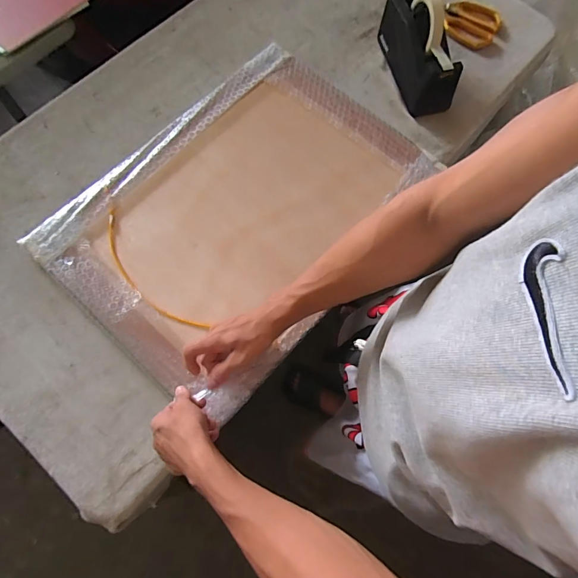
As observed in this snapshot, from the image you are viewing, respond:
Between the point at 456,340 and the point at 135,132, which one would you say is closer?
the point at 456,340

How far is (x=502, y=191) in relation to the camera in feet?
0.884

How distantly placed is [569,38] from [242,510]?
4.072 ft

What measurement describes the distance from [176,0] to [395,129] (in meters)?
1.134

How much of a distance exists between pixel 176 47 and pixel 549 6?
879mm

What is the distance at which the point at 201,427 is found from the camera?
0.413 m

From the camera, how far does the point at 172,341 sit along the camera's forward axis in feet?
1.749

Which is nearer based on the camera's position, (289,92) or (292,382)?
(289,92)

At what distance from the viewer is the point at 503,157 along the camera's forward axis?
0.260 metres

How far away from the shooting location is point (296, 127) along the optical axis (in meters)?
0.661

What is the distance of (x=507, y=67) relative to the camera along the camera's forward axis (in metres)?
0.753

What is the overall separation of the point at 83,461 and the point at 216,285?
29.7 cm

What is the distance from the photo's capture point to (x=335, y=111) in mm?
675

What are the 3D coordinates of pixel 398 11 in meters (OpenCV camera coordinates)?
(0.193, -0.492, 0.664)

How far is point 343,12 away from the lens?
787mm

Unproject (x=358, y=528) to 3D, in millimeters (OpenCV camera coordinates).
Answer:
(203, 703, 1097)

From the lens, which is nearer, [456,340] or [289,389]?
[456,340]

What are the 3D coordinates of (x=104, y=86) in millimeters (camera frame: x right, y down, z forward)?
(-345, -379, 702)

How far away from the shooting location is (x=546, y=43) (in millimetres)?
770

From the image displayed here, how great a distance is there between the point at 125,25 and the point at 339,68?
1051mm

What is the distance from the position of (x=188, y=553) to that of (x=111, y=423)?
105.2cm

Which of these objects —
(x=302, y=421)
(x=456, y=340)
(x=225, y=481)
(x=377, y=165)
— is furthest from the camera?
(x=302, y=421)

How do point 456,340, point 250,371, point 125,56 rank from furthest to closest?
point 125,56
point 250,371
point 456,340
